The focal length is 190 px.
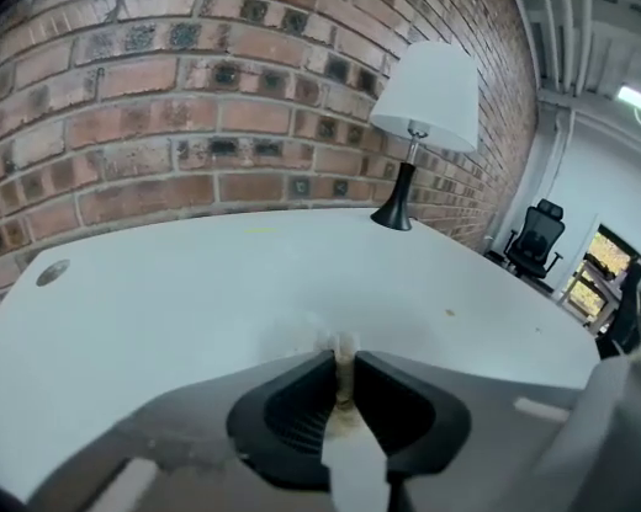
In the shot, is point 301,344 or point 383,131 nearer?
point 301,344

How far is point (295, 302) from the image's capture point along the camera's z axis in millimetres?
162

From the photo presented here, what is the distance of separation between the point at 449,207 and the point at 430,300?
797 mm

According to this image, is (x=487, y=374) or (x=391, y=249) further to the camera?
(x=391, y=249)

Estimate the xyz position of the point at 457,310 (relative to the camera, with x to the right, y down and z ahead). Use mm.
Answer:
(154, 62, 173)

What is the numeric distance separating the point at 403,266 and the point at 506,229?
3.301 m

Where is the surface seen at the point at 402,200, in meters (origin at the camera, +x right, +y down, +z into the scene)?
(0.172, -0.120, 0.363)

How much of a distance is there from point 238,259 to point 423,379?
0.672ft

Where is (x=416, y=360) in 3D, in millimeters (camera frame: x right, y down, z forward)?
(72, 81, 121)

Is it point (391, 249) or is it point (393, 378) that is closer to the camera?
point (393, 378)

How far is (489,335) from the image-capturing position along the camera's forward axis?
0.142m

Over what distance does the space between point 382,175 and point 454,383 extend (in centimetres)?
49.0

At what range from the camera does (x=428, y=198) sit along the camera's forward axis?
616 mm

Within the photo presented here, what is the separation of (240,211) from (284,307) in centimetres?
24.2

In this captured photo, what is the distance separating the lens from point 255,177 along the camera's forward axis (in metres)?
0.311

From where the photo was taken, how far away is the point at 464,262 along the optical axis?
0.921ft

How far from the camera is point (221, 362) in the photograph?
106 mm

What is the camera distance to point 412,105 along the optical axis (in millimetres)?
219

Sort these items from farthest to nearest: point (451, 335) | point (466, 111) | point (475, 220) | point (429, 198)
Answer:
point (475, 220) → point (429, 198) → point (466, 111) → point (451, 335)

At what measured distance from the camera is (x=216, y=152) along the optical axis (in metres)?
0.257

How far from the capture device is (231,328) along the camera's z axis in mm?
130

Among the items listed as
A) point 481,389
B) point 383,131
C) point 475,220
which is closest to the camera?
point 481,389

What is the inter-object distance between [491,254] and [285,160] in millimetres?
3381
